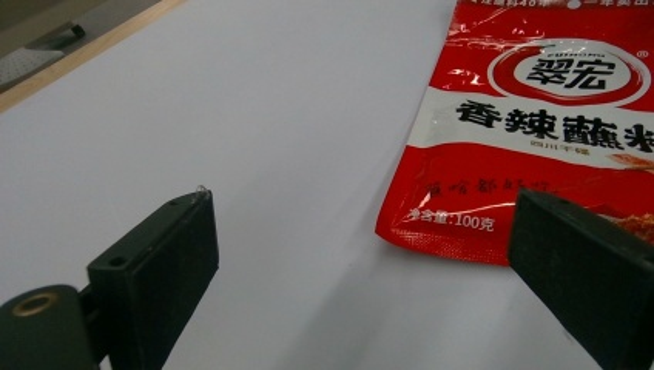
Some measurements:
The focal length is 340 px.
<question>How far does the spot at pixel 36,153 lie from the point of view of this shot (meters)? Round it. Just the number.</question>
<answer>0.25</answer>
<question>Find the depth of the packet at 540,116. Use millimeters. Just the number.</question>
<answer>190</answer>
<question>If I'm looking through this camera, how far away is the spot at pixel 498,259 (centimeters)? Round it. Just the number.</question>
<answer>15</answer>
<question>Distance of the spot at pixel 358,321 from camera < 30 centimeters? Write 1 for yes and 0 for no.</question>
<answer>1</answer>
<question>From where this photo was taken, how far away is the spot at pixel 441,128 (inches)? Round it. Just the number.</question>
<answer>8</answer>
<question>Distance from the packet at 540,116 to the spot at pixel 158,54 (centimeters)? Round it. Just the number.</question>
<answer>32</answer>
